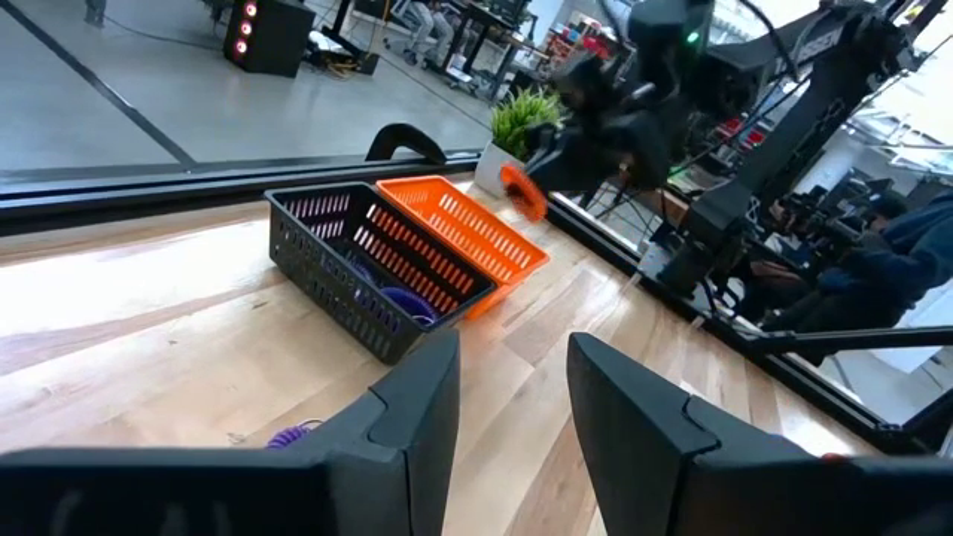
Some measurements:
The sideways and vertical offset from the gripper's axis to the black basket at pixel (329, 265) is 11.2 cm left and 5.0 cm down.
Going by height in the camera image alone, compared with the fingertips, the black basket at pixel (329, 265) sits higher.
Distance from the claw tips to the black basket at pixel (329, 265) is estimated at 24.1 cm.
